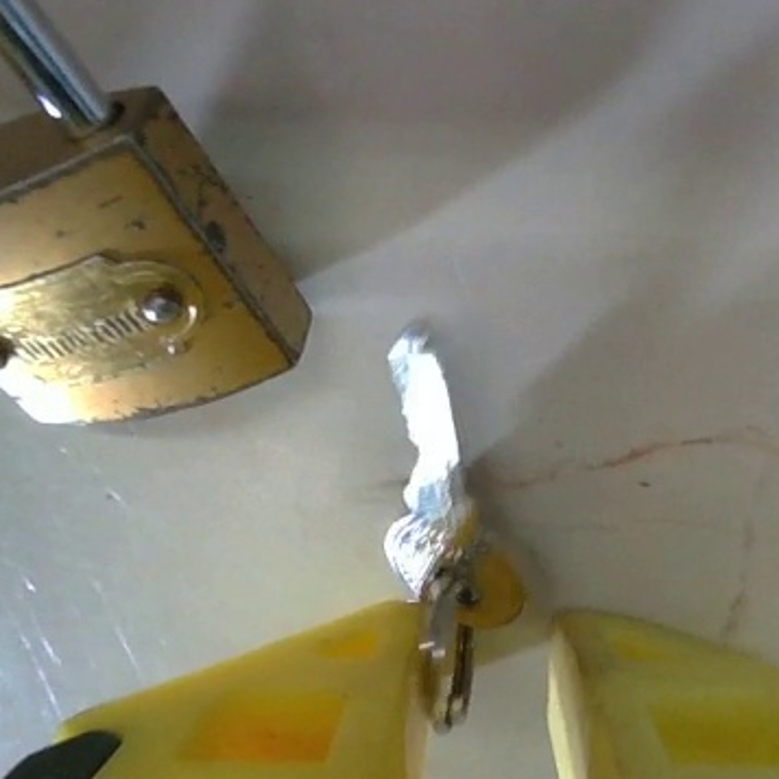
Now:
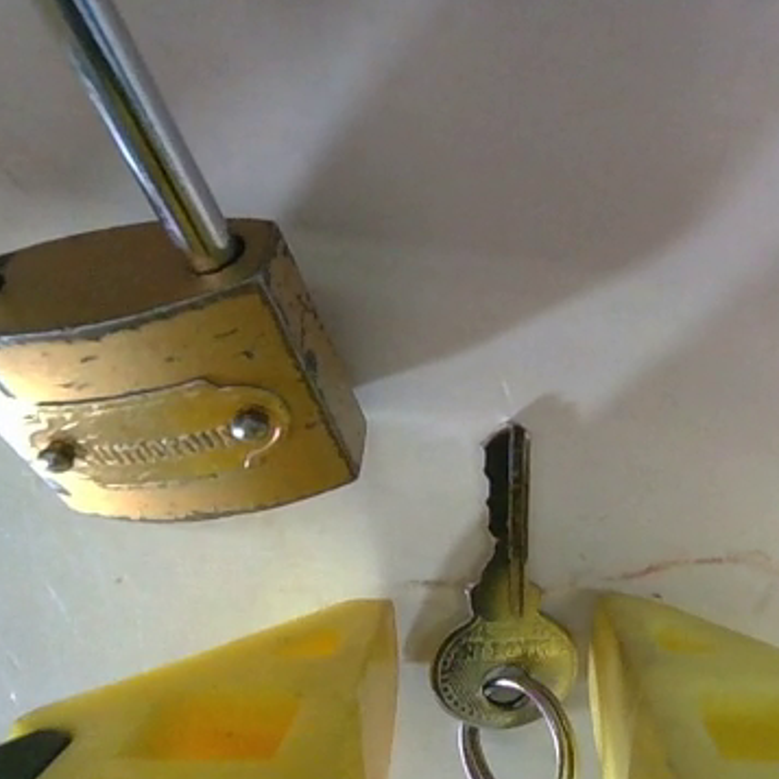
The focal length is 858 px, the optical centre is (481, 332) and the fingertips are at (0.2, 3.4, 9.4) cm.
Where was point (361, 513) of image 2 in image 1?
[321, 413]
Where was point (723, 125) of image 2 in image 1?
out of view
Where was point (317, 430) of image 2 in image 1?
[237, 310]
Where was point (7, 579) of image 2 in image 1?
[9, 499]
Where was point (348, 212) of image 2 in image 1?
[271, 94]
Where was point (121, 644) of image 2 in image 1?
[120, 561]
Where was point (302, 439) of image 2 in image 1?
[223, 320]
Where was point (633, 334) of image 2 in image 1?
[586, 190]
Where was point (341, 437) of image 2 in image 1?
[268, 319]
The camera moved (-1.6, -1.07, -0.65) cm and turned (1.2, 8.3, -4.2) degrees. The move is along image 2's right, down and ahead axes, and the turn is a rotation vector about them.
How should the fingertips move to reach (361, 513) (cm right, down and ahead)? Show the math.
Match in image 1: (321, 413)
Lens distortion: small
Corrected for the turn = (321, 413) rotated by (-1.2, -8.3, 4.2) degrees = (181, 418)
Parallax in x = 181 - 361 = -180 px
Pixels from centre = 181 - 481 = -300 px
Depth = (focal length · move right - pixels from centre · move ahead) / parallax = (858 · (-1.6) - (-300) · (-0.65)) / (-180) = (-1372.8 - 195) / (-180) = -1567.8 / (-180) = 8.7 cm
Right of the camera = (x - centre x) · depth / focal length = (361 - 481) · 8.7 / 858 = -1.2 cm
Down from the camera = (y - centre y) · depth / focal length = (513 - 332) · 8.7 / 858 = 1.8 cm
Offset = (right, down, depth) - fingertips = (-1.2, 1.8, 8.7) - (0.2, 3.4, 9.4) = (-1.4, -1.6, -0.7) cm
If I closed now, would that point be between the fingertips? maybe
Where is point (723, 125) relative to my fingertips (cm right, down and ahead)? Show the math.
Match in image 1: out of view, so can't triangulate
Estimated depth ≈ 7.8 cm
Right of the camera = (x - centre x) · depth / focal length = (723 - 481) · 7.8 / 858 = 2.2 cm
Down from the camera = (y - centre y) · depth / focal length = (125 - 332) · 7.8 / 858 = -1.9 cm
Offset = (right, down, depth) - fingertips = (2.2, -1.9, 7.8) - (0.2, 3.4, 9.4) = (2.0, -5.3, -1.6) cm
If I closed now, would that point be between the fingertips? no
